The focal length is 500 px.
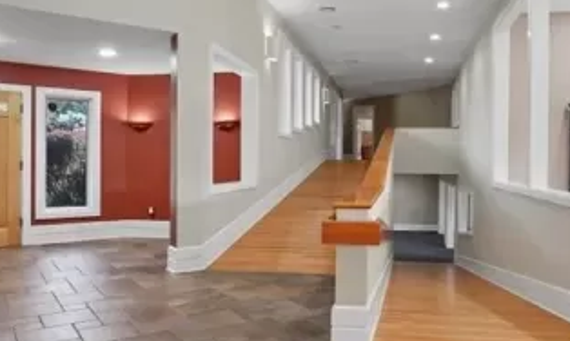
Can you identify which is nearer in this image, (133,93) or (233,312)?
(233,312)

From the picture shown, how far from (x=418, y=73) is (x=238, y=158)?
23.6 feet

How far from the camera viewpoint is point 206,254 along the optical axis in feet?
16.9

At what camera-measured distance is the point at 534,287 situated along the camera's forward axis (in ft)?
13.5

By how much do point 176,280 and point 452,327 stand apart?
2533 millimetres

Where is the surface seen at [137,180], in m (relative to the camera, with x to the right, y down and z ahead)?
(-2.05, 0.14, 7.48)

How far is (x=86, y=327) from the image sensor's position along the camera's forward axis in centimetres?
350

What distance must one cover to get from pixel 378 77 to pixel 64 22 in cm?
1002

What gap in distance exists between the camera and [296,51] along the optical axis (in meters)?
8.81

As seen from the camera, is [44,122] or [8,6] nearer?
[8,6]

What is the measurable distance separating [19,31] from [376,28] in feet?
17.0

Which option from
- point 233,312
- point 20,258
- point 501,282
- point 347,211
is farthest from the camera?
point 20,258

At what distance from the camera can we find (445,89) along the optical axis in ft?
55.3

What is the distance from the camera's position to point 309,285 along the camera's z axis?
451 centimetres

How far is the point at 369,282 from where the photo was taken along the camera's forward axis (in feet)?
10.1

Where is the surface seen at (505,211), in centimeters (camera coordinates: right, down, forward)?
(234, 43, 509)

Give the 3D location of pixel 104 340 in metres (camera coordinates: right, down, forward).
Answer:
(-1.08, 1.04, 3.24)

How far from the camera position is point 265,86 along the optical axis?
694 centimetres

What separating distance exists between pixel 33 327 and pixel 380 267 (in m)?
2.47

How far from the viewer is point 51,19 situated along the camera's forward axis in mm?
4502

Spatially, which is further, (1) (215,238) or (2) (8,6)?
(1) (215,238)

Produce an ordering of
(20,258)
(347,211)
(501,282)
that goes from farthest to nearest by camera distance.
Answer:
(20,258), (501,282), (347,211)

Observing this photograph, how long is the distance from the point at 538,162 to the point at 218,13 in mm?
3546
